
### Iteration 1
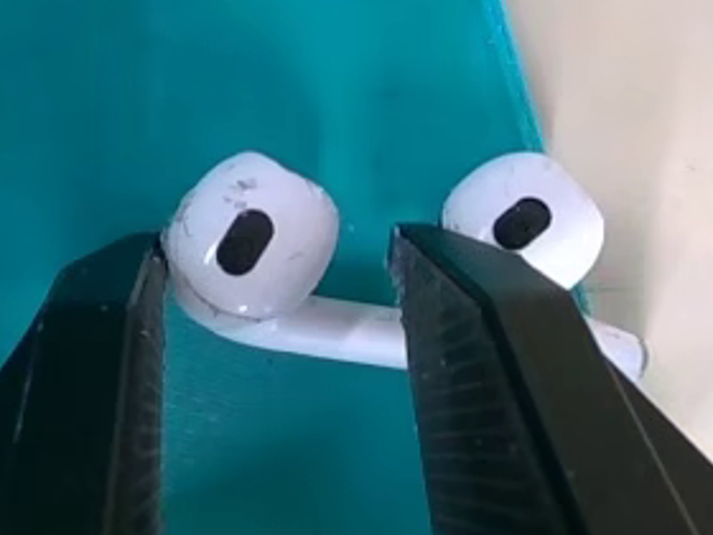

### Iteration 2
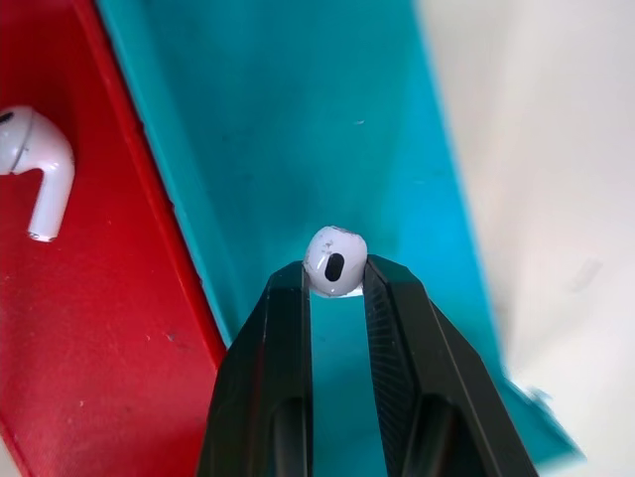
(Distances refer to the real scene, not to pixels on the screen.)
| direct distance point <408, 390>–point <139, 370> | 10.3 centimeters. |
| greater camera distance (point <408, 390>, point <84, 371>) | Point <84, 371>. |
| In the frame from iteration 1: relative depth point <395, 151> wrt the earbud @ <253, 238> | 2.6 centimeters. |
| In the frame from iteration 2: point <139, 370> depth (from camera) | 13.0 centimeters. |
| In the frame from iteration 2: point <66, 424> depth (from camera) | 13.3 centimeters. |
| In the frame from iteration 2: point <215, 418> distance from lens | 5.9 centimeters. |
